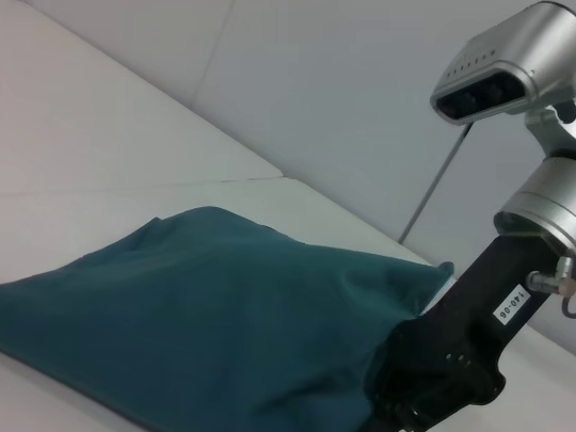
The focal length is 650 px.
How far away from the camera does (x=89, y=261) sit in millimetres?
459

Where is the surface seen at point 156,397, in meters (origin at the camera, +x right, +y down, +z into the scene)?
(-0.074, 0.102, 0.361)

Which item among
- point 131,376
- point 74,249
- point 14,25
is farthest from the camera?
point 14,25

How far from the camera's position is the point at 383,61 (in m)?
0.851

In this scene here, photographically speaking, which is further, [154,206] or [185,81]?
[185,81]

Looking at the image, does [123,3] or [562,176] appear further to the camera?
[123,3]

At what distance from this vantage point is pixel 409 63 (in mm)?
834

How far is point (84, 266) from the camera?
1.478ft

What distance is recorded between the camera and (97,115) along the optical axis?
0.774 metres

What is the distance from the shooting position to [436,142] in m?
0.829

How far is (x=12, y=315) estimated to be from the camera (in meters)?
0.367

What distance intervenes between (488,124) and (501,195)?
8.8 centimetres

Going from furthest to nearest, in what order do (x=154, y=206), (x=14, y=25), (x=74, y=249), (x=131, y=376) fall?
(x=14, y=25) → (x=154, y=206) → (x=74, y=249) → (x=131, y=376)

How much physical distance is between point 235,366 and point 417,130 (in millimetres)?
533

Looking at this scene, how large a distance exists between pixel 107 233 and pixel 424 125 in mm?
465

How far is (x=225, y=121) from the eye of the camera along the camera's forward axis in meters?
0.983

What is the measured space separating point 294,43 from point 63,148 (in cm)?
39.7

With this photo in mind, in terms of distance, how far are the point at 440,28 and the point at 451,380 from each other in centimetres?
57.1

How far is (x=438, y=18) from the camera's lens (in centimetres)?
80.9

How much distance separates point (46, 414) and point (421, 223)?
2.011 feet

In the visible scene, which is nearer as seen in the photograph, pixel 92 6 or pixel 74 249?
pixel 74 249

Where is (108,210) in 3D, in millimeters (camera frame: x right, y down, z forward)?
(-154, -5, 556)

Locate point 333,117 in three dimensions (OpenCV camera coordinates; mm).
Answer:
(62, -134, 895)
